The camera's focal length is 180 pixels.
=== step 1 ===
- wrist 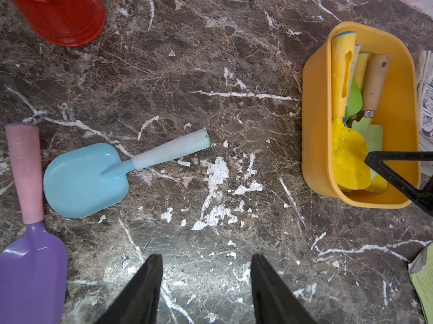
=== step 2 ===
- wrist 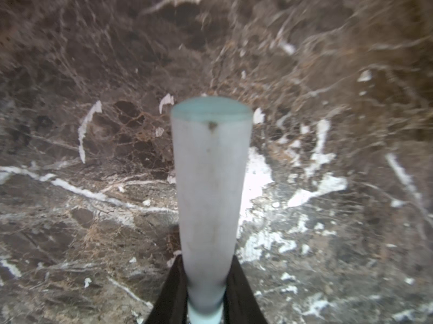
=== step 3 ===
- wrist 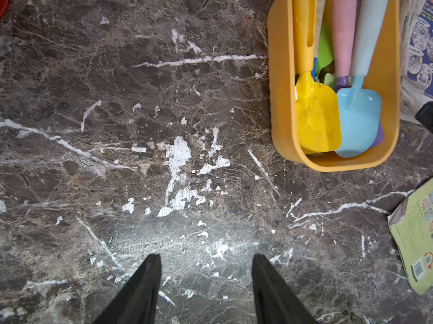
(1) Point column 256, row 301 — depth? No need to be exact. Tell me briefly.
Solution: The scene depth at point column 256, row 301 is 0.09 metres.
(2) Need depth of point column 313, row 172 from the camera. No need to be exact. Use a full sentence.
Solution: Relative to the camera, point column 313, row 172 sits at a depth of 0.30 metres.
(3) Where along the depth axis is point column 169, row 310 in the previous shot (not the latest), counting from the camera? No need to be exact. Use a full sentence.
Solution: Point column 169, row 310 in the previous shot (not the latest) is at a depth of 0.06 metres.
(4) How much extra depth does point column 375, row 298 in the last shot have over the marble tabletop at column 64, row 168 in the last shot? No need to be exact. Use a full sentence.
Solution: Depth-wise, point column 375, row 298 in the last shot exceeds the marble tabletop at column 64, row 168 in the last shot by 0.15 metres.
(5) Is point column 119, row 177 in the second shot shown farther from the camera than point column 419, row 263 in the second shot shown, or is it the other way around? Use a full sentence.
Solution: Of the two, point column 119, row 177 in the second shot shown and point column 419, row 263 in the second shot shown, the farther is point column 419, row 263 in the second shot shown.
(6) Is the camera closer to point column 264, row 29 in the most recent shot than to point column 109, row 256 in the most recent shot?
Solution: No
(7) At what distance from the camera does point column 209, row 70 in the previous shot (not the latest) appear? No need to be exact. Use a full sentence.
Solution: In camera coordinates, point column 209, row 70 in the previous shot (not the latest) has a depth of 0.11 metres.
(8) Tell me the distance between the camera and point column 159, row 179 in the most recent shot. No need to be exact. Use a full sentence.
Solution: Relative to the camera, point column 159, row 179 in the most recent shot sits at a depth of 0.24 metres.
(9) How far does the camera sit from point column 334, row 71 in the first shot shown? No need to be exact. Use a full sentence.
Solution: The distance between the lens and point column 334, row 71 in the first shot shown is 0.26 metres.
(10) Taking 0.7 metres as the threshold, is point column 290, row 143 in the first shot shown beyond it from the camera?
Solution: No
